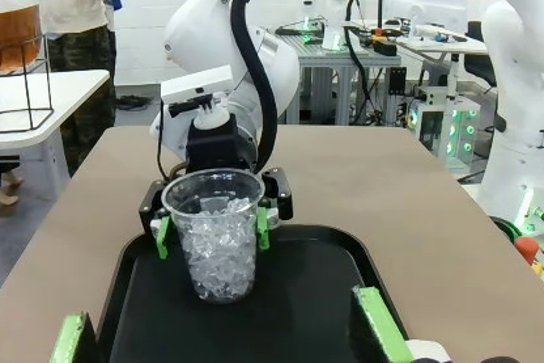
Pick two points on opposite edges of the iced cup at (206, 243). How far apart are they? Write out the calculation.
Actual span ≈ 12.7 cm
Endpoints: (201, 298), (215, 169)
Span in pixels = sqrt((215 - 201)^2 + (298 - 169)^2) = 130 px
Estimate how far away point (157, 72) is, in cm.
407.2
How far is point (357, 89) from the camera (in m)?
2.40
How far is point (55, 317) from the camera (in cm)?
41.6
